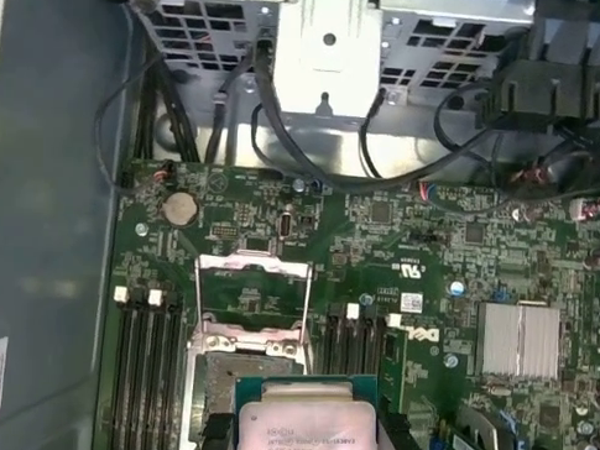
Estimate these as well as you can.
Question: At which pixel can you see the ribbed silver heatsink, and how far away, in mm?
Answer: column 520, row 341, 289 millimetres

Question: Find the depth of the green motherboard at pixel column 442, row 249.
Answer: About 304 millimetres.

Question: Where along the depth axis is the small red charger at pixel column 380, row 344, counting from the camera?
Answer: The camera can't see the small red charger from here.

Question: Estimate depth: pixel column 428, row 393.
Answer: About 294 millimetres.

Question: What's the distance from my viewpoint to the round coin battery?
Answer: About 296 millimetres.

